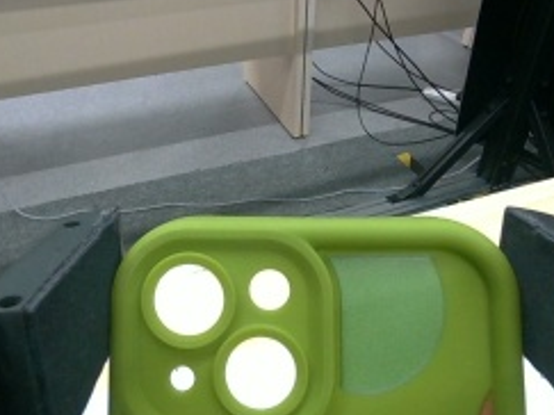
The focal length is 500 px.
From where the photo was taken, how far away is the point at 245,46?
5.103ft

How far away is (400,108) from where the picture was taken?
194.2cm

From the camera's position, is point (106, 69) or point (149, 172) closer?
point (106, 69)

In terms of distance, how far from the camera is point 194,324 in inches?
3.42

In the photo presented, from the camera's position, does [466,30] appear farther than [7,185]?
Yes

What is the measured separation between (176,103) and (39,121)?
537 mm

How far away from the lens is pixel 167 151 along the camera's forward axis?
174.2 centimetres

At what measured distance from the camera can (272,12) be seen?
1.50 m

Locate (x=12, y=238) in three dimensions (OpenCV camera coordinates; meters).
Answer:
(-0.753, 0.088, 1.395)

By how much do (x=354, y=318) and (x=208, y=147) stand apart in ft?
5.62

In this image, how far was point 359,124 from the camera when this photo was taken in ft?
6.10

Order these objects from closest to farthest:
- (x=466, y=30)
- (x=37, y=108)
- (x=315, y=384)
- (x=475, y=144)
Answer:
1. (x=315, y=384)
2. (x=475, y=144)
3. (x=37, y=108)
4. (x=466, y=30)

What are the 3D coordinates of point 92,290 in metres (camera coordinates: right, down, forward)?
(-0.031, 0.014, 0.083)

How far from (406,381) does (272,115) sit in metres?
1.89

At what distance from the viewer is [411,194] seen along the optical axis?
4.831 feet

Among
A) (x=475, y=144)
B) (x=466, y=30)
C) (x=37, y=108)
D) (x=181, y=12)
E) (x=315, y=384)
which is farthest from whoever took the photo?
(x=466, y=30)

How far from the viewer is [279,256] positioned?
0.09 metres

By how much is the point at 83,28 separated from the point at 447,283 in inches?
57.01

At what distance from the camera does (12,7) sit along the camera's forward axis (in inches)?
48.13

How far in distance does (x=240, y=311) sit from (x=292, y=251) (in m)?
0.01

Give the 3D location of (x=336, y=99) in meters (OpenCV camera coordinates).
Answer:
(0.240, -0.440, 2.011)

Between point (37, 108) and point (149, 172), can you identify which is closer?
point (149, 172)
